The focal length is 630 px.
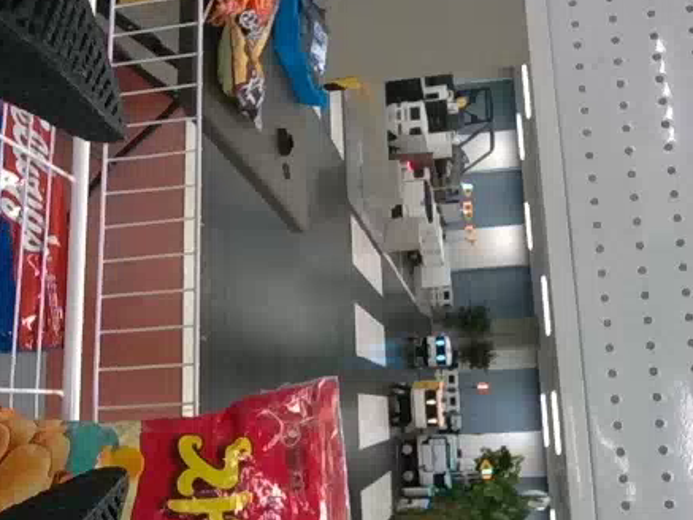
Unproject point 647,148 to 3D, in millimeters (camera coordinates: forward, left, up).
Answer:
(409, -200, 74)

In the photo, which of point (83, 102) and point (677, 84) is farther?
point (677, 84)

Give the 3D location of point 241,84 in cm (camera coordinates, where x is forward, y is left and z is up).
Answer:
(127.3, 20.5, 34.6)

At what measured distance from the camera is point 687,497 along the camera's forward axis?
0.35 metres

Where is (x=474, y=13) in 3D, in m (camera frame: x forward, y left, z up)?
(2.098, -0.426, 0.815)

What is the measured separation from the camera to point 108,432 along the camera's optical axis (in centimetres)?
36.5

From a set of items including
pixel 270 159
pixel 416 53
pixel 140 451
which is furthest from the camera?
pixel 416 53

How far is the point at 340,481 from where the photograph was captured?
38.6 centimetres

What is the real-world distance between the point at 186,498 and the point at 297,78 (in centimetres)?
156.1

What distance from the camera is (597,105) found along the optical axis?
1.387ft

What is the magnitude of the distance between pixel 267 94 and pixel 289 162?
0.674 ft

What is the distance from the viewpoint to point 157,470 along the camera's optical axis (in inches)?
13.70

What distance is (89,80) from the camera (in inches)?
5.30

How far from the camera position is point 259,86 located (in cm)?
136.2

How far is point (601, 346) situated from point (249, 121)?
1.16m

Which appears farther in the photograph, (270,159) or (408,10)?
(408,10)

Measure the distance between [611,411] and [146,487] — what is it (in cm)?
27.9

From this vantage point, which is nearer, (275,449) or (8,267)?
(275,449)

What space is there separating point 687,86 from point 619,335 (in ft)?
0.58

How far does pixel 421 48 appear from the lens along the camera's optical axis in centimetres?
230.2

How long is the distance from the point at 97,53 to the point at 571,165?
0.35 meters

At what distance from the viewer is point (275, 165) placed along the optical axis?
1.59 meters

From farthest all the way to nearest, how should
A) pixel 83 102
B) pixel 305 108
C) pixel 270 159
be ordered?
pixel 305 108 → pixel 270 159 → pixel 83 102
